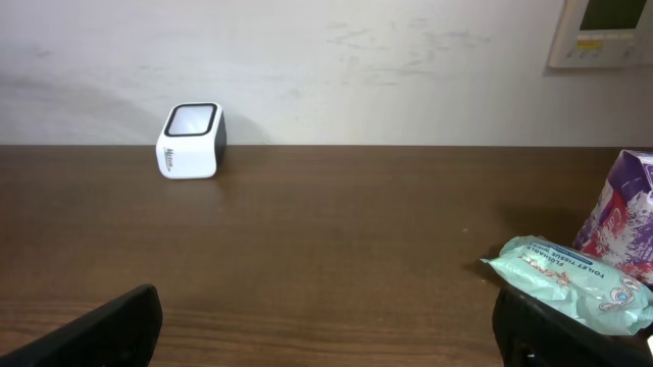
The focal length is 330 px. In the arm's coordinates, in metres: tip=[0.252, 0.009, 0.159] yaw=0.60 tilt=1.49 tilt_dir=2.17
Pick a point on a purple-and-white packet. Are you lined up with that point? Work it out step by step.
Purple-and-white packet: pixel (615, 234)
Going straight down, the gripper lands: below the image
Offset right in the image: about 0.248 m
Offset up in the image: about 0.159 m
Image right, in the arm's axes = (cos(yaw), sin(yaw)) = (cos(0.60), sin(0.60)) = (0.825, 0.565)
Image up, in the arm's axes = (-sin(yaw), cos(yaw)) = (-0.565, 0.825)
Move = offset right * image right + offset up * image up = 0.248 * (0.825, 0.565) + 0.159 * (-0.565, 0.825) = (0.115, 0.271) m
Goal = tip + move = (0.252, 0.009) + (0.115, 0.271) = (0.367, 0.280) m
Length of the move = sqrt(0.115^2 + 0.271^2) = 0.294 m
Lined up (within 0.02 m)? 0.294 >= 0.02, so no
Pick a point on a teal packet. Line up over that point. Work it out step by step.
Teal packet: pixel (565, 278)
Going straight down, the gripper lands: below the image
Offset right in the image: about 0.209 m
Offset up in the image: about 0.146 m
Image right, in the arm's axes = (cos(yaw), sin(yaw)) = (cos(0.60), sin(0.60)) = (0.825, 0.565)
Image up, in the arm's axes = (-sin(yaw), cos(yaw)) = (-0.565, 0.825)
Move = offset right * image right + offset up * image up = 0.209 * (0.825, 0.565) + 0.146 * (-0.565, 0.825) = (0.090, 0.239) m
Goal = tip + move = (0.252, 0.009) + (0.090, 0.239) = (0.342, 0.248) m
Length of the move = sqrt(0.090^2 + 0.239^2) = 0.255 m
Lined up before the move (within 0.02 m)? 0.255 >= 0.02, so no
